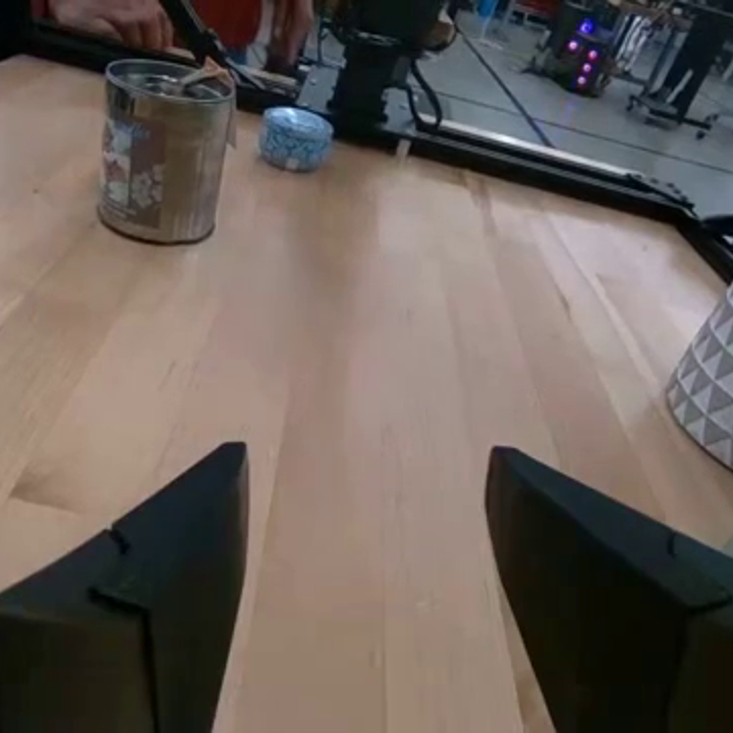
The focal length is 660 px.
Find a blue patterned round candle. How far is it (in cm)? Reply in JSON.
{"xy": [296, 139], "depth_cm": 55.3}
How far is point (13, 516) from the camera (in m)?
0.235
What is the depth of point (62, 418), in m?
0.278
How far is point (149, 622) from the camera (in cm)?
6.0
